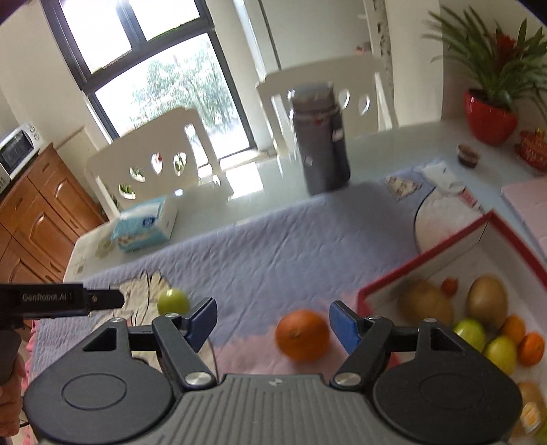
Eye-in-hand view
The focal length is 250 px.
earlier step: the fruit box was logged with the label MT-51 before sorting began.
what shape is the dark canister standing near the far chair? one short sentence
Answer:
it's an upright cylinder.
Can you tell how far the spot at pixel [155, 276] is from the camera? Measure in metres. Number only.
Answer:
0.385
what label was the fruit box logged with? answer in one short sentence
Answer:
the fruit box was logged as MT-51.
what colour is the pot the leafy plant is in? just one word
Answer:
red
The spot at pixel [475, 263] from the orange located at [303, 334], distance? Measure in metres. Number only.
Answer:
0.250
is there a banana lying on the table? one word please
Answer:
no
